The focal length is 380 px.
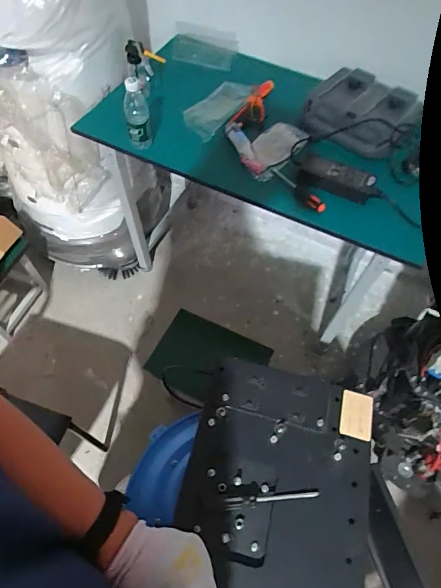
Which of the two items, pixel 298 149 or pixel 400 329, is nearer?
pixel 298 149

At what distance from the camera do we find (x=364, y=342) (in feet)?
5.07

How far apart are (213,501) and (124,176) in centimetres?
119.7

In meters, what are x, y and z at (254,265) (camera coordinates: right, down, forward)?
(0.160, -0.135, 1.806)

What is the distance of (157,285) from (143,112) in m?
0.85

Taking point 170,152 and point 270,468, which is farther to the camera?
point 170,152

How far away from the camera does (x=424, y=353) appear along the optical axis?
104.8 cm

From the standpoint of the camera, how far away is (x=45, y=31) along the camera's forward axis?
1.01 metres

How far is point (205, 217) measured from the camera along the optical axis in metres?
1.97

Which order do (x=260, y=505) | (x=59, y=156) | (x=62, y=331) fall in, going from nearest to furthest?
1. (x=260, y=505)
2. (x=59, y=156)
3. (x=62, y=331)

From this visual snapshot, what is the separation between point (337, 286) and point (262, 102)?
0.88 meters

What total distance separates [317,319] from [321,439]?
1160mm

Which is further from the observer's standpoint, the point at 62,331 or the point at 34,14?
the point at 62,331

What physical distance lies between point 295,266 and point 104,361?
0.95 metres

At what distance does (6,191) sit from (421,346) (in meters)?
1.82

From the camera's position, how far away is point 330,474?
473 mm

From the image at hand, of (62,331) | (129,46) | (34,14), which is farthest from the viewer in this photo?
(62,331)

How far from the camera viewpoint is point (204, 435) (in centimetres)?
49.6

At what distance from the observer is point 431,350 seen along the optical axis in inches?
40.41

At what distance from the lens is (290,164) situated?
3.347ft

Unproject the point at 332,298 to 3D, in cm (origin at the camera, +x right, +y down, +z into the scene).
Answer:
(49.5, 1.9, 169.2)

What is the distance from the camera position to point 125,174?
1382mm

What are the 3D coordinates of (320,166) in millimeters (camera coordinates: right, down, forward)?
(261, -331, 991)
